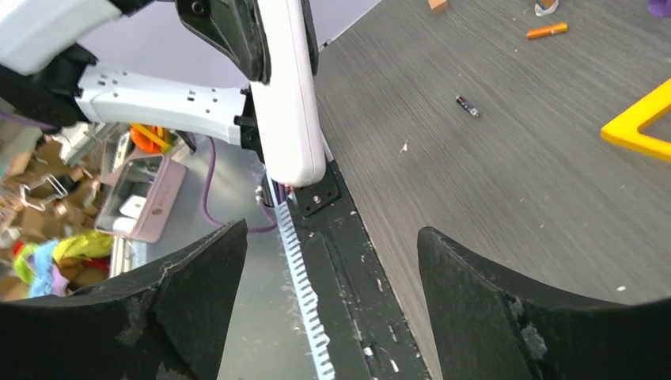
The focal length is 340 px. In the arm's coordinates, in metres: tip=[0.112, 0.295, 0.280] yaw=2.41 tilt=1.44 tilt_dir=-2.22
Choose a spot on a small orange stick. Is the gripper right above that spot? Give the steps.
Small orange stick: pixel (558, 28)
Spot straight below the gripper: (472, 321)
Gap right in the picture ≈ 0.169 m
Gap up in the picture ≈ 0.321 m
Picture right, in the arm's axes = (cos(yaw), sin(yaw)) = (cos(2.41), sin(2.41)) = (-0.744, 0.668)
Picture up, in the arm's axes = (-sin(yaw), cos(yaw)) = (-0.668, -0.744)
Move = gap right × picture right + gap up × picture up = 0.169 × (-0.744, 0.668) + 0.321 × (-0.668, -0.744) = (-0.340, -0.126) m
Goal = tip + move = (0.112, 0.295) + (-0.340, -0.126) = (-0.228, 0.169) m
Length of the move = √((-0.340)² + (-0.126)²) = 0.363 m
Lined up (within 0.02 m)? 0.363 ≥ 0.02, so no
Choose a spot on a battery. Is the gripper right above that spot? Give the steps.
Battery: pixel (462, 102)
Spot straight below the gripper: (472, 321)
Gap right in the picture ≈ 0.042 m (measured in the arm's xy plane; from this camera angle, the point appears left of the landing spot)
Gap up in the picture ≈ 0.263 m
Picture right, in the arm's axes = (cos(yaw), sin(yaw)) = (cos(2.41), sin(2.41)) = (-0.744, 0.668)
Picture up, in the arm's axes = (-sin(yaw), cos(yaw)) = (-0.668, -0.744)
Move = gap right × picture right + gap up × picture up = 0.042 × (-0.744, 0.668) + 0.263 × (-0.668, -0.744) = (-0.207, -0.168) m
Goal = tip + move = (0.112, 0.295) + (-0.207, -0.168) = (-0.095, 0.127) m
Length of the move = √((-0.207)² + (-0.168)²) = 0.267 m
Lined up (within 0.02 m)? 0.267 ≥ 0.02, so no
